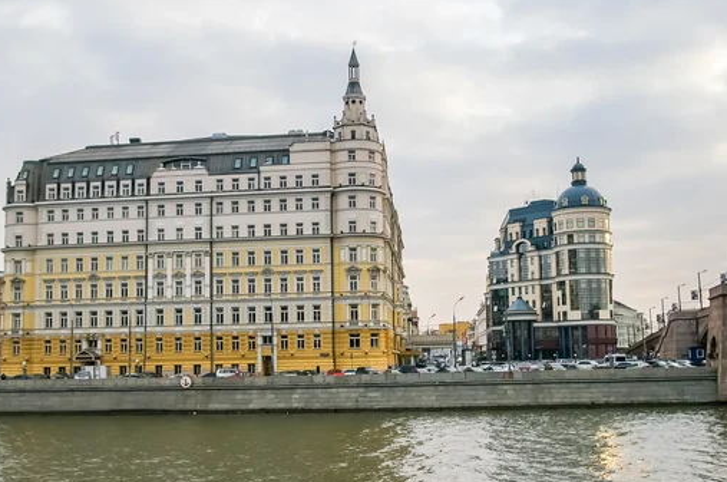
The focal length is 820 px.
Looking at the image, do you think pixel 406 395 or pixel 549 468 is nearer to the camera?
pixel 549 468

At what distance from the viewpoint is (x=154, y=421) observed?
65.1 metres

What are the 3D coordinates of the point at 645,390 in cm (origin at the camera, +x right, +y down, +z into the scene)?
(2261, 1200, 6512)

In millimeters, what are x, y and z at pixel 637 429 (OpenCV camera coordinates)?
(16631, 11454, 49366)

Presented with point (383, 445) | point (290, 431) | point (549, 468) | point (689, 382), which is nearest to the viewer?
point (549, 468)

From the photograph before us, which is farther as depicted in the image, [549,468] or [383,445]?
[383,445]

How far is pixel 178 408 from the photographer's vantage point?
2758 inches

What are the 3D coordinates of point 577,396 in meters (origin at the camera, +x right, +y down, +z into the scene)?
(17.15, 12.50, 65.47)

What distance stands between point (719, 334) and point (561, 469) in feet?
112

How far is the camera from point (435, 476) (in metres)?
35.0

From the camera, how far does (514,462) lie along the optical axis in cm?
3796

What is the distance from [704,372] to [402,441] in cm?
3044

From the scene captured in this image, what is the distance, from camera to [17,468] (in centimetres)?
4042

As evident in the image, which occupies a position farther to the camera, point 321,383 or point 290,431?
point 321,383

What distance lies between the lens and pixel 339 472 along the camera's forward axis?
120 ft

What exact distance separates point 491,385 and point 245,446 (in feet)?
86.4

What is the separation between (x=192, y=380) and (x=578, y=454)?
39.4 m

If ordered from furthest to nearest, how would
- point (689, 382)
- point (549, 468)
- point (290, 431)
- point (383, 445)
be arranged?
point (689, 382)
point (290, 431)
point (383, 445)
point (549, 468)

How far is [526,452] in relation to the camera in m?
41.0

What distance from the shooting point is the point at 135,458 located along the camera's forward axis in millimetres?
43016

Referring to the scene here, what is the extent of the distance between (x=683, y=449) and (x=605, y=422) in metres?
13.7

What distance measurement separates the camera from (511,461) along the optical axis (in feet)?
126

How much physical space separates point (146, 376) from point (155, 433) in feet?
72.5
